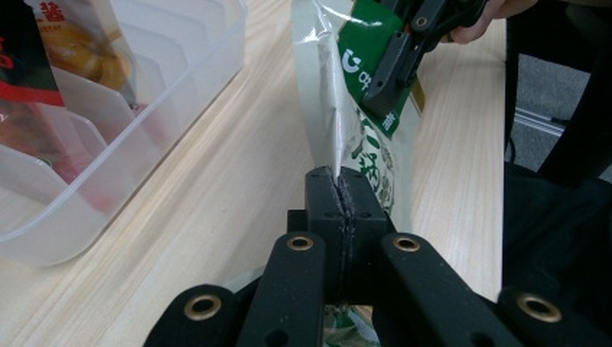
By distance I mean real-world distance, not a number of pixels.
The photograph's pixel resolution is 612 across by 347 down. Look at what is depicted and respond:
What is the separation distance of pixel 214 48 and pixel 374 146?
141 millimetres

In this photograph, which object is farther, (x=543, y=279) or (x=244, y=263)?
(x=543, y=279)

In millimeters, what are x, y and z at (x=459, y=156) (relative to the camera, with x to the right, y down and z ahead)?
(117, -13, 239)

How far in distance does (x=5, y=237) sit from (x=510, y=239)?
0.341 metres

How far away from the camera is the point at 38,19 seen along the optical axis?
0.492ft

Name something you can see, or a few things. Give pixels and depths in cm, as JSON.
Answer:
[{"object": "pouch", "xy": [376, 155], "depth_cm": 13.9}]

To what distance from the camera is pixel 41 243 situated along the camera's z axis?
140 millimetres

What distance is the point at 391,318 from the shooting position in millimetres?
67

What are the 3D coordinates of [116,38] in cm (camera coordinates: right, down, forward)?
(-9.9, -7.0, 16.2)

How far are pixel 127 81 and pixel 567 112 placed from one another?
5.450 feet

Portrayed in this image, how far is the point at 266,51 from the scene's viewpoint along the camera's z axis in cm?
29.9

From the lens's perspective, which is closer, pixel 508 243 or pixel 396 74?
pixel 396 74

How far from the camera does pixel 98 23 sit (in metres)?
0.154

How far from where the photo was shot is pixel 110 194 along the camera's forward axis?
0.169 metres

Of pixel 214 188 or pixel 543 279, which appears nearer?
pixel 214 188

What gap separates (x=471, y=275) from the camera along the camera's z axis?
0.185 m

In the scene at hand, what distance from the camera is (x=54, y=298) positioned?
16.1cm

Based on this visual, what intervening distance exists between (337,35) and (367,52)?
0.71 inches
